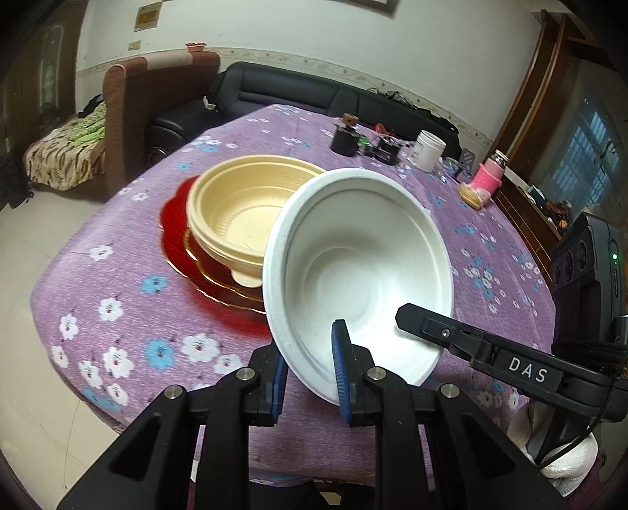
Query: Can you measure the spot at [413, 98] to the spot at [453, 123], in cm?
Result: 38.7 cm.
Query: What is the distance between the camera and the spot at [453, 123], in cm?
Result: 144.4 cm.
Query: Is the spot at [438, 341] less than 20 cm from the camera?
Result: Yes.
